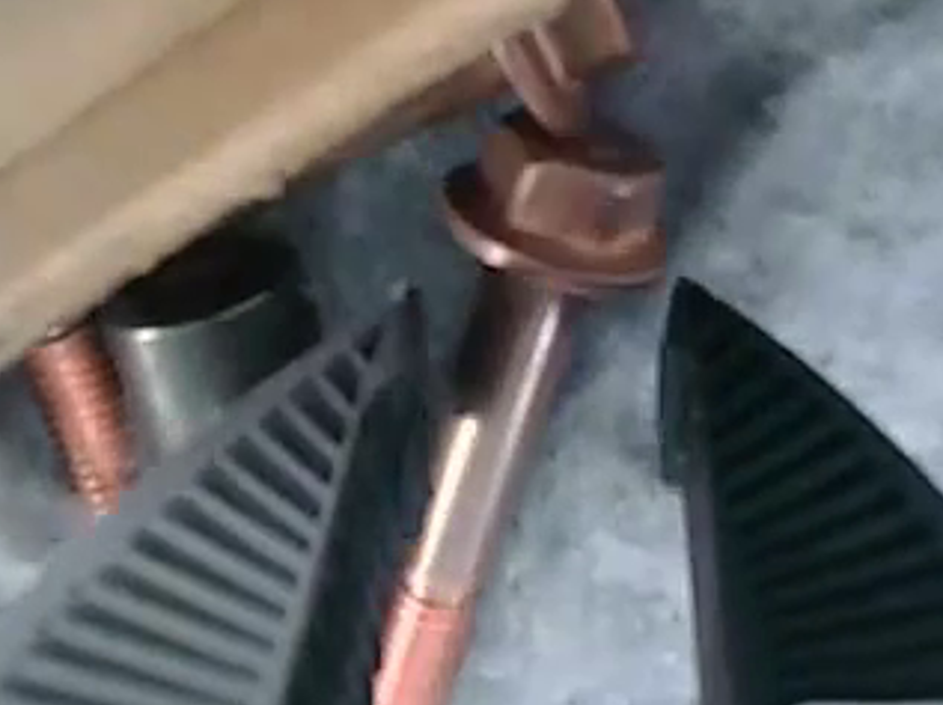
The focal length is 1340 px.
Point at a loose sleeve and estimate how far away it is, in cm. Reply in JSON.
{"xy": [200, 325], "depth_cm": 12.3}
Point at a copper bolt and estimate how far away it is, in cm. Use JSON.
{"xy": [477, 468], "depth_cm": 12.7}
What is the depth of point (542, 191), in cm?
12.1
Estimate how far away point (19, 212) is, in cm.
12.4
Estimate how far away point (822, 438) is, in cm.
10.7
